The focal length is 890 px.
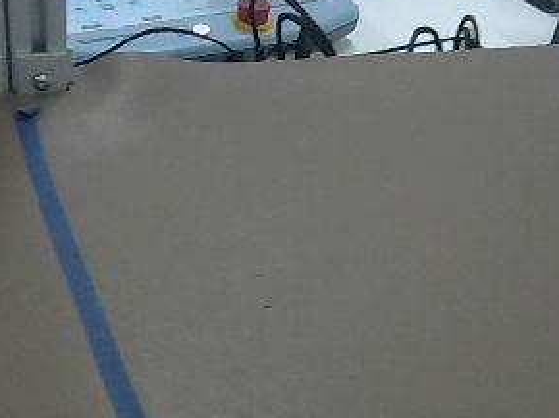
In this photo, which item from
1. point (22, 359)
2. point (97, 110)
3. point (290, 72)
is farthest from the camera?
point (290, 72)

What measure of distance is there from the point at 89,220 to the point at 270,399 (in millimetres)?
116

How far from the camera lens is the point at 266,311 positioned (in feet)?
1.152

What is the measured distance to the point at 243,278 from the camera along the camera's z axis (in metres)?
0.363

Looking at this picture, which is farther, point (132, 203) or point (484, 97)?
point (484, 97)

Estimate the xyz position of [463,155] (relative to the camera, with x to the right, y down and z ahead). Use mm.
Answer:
(91, -27, 443)

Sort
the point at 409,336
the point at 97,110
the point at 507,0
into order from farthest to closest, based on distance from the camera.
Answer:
the point at 507,0
the point at 97,110
the point at 409,336

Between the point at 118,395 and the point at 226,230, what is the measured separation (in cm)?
9.6

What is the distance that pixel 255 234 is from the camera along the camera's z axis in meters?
0.383

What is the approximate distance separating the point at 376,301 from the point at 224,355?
6.9 centimetres

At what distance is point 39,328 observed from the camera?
1.091 ft

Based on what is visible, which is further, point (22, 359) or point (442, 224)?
point (442, 224)

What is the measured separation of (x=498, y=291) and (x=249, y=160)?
129 mm

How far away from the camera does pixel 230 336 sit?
34.0 centimetres

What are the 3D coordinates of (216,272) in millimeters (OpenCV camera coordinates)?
(-25, 26, 363)

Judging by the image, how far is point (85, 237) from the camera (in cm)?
37.1

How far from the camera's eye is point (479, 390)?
33.3cm

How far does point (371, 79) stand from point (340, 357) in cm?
19.4

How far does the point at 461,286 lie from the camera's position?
0.373 metres

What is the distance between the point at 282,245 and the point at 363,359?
67 mm

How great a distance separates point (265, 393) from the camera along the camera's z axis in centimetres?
32.1

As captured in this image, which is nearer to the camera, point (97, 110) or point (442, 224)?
point (442, 224)

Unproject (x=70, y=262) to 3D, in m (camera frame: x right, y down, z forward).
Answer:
(-0.084, 0.022, 0.359)
